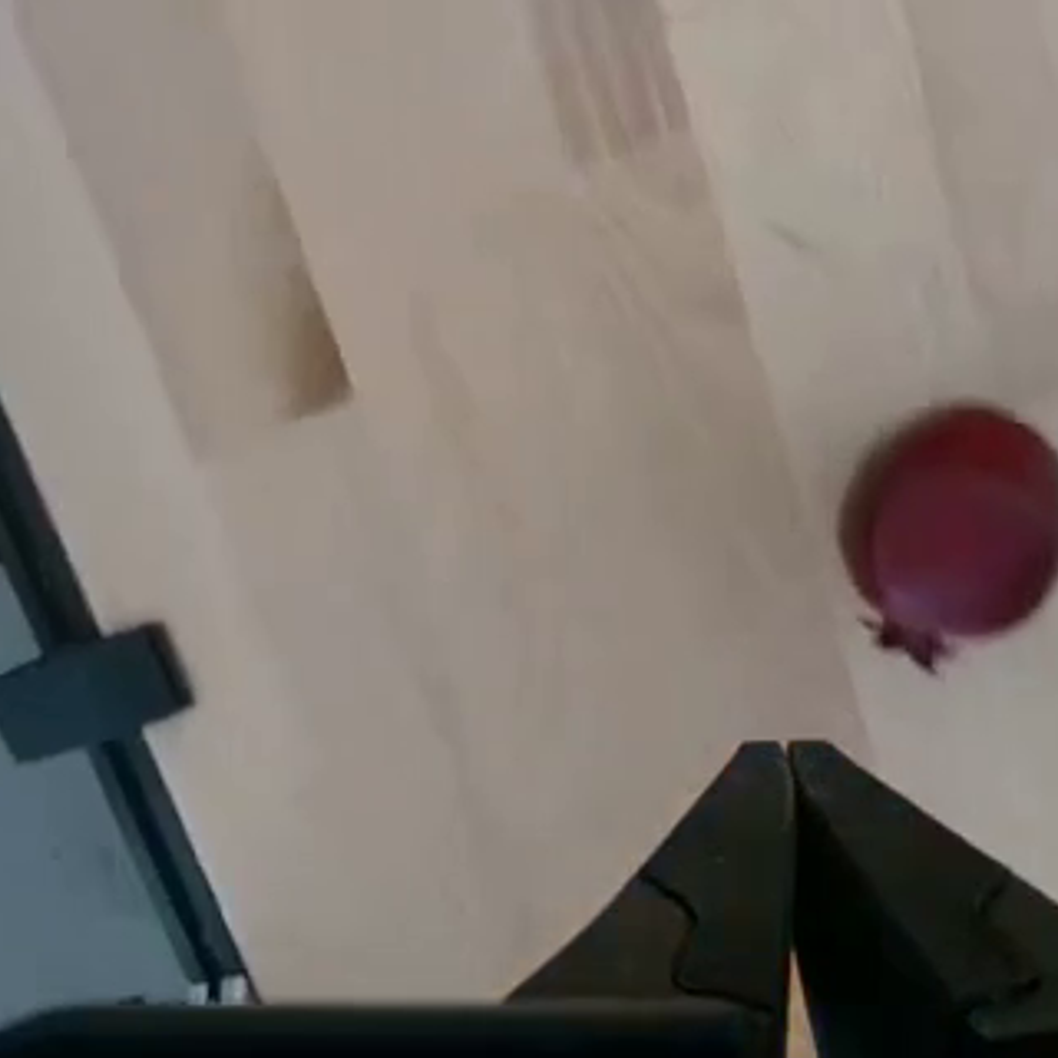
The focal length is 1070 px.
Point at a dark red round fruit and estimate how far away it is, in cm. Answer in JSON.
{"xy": [960, 497], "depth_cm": 19.9}
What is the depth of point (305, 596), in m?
0.27
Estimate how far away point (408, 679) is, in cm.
27.0
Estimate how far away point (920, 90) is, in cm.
21.7
